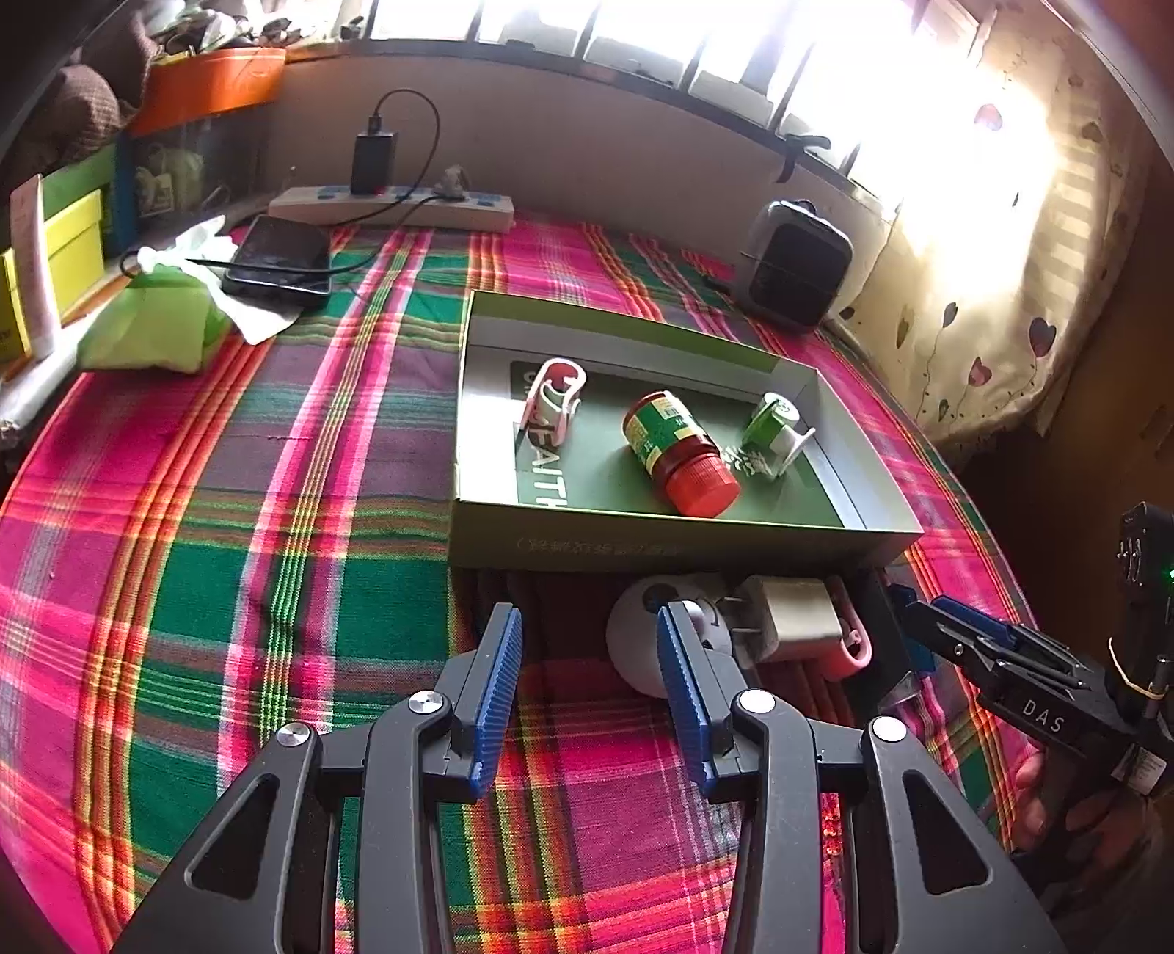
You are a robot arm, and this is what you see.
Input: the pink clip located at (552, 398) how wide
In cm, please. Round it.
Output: ~2 cm.
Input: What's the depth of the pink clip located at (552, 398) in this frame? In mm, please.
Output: ~208 mm.
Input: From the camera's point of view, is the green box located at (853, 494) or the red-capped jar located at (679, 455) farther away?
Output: The green box.
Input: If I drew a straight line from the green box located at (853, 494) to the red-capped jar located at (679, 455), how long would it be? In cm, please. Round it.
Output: ~15 cm.
